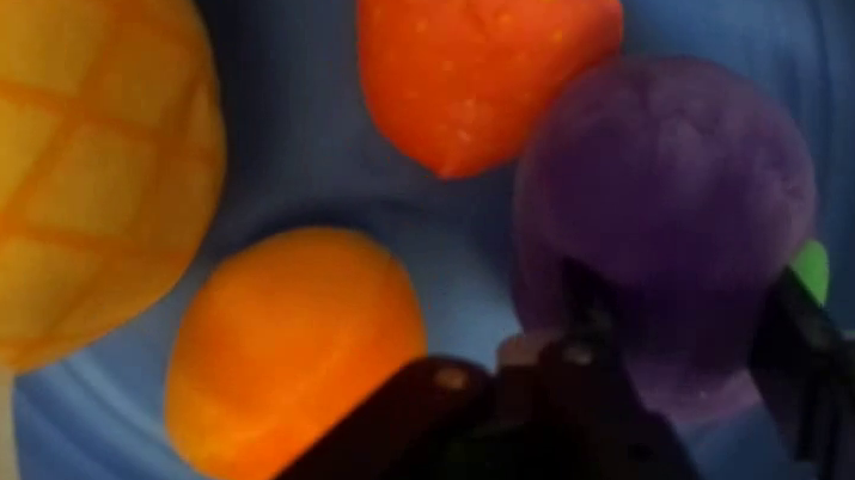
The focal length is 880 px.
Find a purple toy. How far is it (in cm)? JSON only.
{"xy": [666, 194], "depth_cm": 14.5}
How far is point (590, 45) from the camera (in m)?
0.176
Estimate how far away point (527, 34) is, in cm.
16.9
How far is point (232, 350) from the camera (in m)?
0.177
